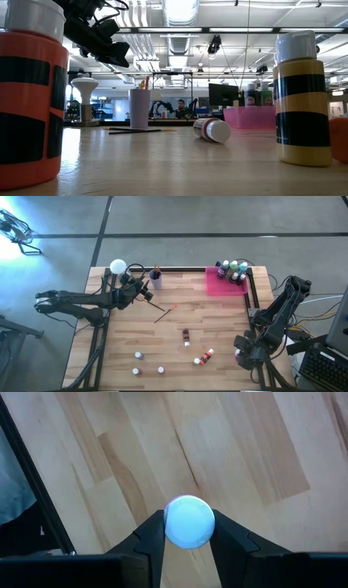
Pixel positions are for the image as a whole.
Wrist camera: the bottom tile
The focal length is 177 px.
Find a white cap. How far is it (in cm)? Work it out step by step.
Location: (170, 528)
Edge pixels: (189, 495), (189, 548)
Apparent span = 548 - 495 = 53 px
Physical span ≈ 2.7 cm
Depth = focal length · physical span / apparent span = 177 · 2.7 / 53 = 9.0 cm
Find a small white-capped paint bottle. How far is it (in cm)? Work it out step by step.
Location: (190, 521)
Edge pixels: (189, 495), (189, 549)
Apparent span = 549 - 495 = 54 px
Physical span ≈ 2.7 cm
Depth = focal length · physical span / apparent span = 177 · 2.7 / 54 = 8.9 cm
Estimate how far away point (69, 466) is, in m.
0.212
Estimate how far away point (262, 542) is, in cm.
6.6
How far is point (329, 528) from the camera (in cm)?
16.2
